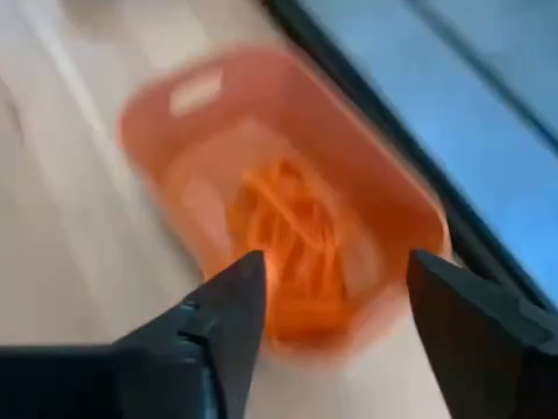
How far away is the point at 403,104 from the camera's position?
126.1 centimetres

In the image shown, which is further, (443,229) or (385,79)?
(385,79)

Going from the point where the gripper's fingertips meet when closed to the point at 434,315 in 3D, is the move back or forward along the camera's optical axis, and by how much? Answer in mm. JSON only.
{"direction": "back", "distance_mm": 23}

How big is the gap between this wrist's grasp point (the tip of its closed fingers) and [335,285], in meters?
0.09

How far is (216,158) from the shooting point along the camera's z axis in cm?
23.8

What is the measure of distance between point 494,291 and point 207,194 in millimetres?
178

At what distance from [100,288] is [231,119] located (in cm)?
12.3

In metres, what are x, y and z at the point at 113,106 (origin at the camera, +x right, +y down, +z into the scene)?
(-0.110, -0.068, 0.256)

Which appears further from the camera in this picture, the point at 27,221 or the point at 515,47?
the point at 515,47

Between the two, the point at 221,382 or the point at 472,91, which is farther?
the point at 472,91

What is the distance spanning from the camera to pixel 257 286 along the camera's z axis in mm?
90

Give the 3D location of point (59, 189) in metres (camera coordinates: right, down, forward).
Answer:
(-0.130, -0.012, 0.229)

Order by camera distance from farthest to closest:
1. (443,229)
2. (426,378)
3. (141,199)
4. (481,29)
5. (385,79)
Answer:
(481,29)
(385,79)
(141,199)
(426,378)
(443,229)

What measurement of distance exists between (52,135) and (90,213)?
61 mm

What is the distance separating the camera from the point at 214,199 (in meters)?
0.23

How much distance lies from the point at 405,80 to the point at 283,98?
1.23 m

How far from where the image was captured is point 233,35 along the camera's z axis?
29.3cm

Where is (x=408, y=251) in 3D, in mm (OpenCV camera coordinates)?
(68, 22, 196)

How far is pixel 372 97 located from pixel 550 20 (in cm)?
183.5

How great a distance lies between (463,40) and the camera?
143.2 cm

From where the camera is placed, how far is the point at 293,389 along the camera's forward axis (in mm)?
197

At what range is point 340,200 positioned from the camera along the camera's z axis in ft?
0.74

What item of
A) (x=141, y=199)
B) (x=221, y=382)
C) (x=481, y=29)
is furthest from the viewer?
(x=481, y=29)

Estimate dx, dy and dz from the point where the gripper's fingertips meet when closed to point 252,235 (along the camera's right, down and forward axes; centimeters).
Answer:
(-2.9, -0.5, 8.9)

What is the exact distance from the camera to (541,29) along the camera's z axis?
1516 mm

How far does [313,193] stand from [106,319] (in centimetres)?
13.0

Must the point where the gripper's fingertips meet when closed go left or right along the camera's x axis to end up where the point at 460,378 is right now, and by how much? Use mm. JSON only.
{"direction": "right", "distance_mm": 22}
